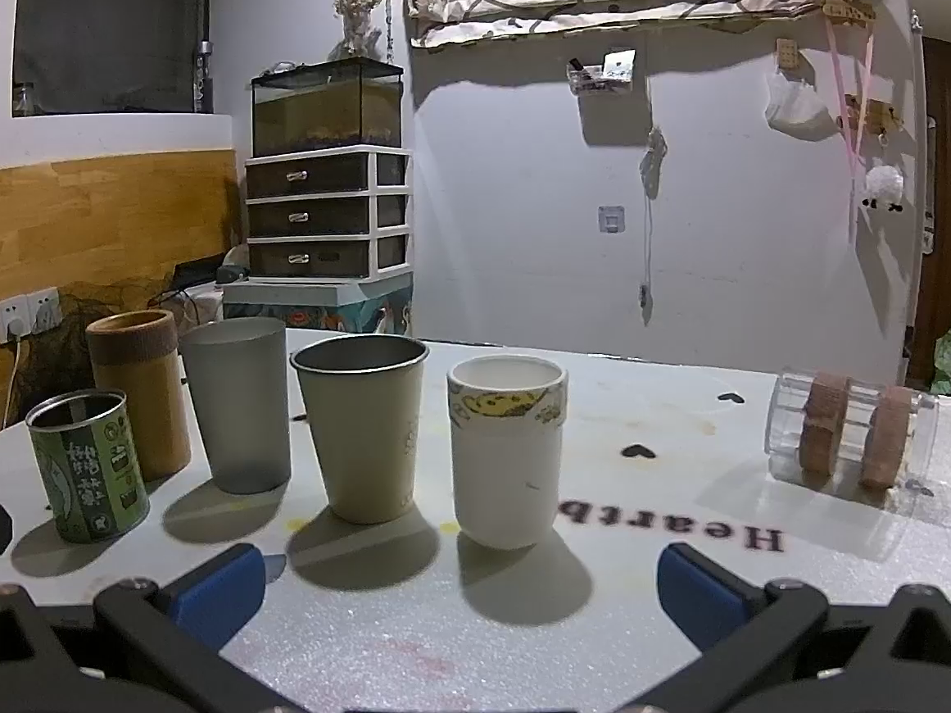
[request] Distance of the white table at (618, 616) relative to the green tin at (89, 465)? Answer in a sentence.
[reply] Measured point to point, the green tin and the white table are 0.317 meters apart.
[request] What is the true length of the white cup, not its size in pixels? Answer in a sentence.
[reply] Taking its longest dimension, the white cup measures about 0.111 meters.
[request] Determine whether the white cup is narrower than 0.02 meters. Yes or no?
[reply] No
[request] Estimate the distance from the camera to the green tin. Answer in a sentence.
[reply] The scene depth at the green tin is 0.322 meters.
